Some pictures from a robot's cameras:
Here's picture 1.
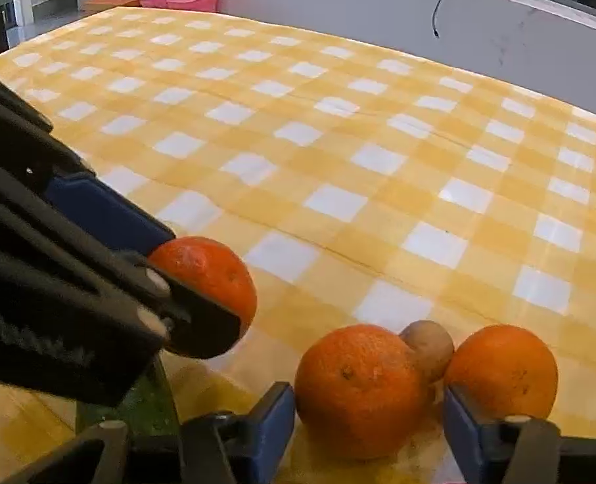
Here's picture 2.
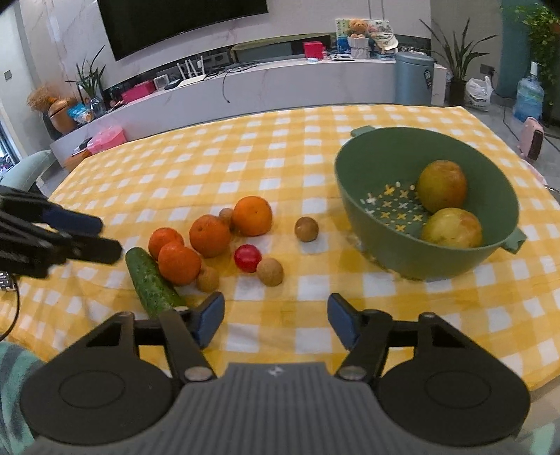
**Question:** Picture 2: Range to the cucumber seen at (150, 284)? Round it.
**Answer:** 0.23 m.

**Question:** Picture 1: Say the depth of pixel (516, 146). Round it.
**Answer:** 0.35 m.

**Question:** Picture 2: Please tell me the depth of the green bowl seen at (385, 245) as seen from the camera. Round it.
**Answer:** 0.20 m.

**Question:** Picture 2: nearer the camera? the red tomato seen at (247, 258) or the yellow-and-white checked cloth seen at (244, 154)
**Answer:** The red tomato.

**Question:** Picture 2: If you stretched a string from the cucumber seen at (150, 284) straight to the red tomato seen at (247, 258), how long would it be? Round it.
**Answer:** 0.10 m.

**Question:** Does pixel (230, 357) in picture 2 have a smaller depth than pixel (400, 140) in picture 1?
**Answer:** Yes.

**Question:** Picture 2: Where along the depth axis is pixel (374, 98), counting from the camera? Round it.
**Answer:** 1.50 m.

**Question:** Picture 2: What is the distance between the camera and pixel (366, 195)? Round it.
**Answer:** 0.31 m.

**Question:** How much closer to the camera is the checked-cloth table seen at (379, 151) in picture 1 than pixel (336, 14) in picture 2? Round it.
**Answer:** 0.95 m.

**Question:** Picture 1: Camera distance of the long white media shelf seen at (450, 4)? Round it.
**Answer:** 1.42 m.

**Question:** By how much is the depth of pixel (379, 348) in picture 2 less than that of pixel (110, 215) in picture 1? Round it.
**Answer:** 0.09 m.

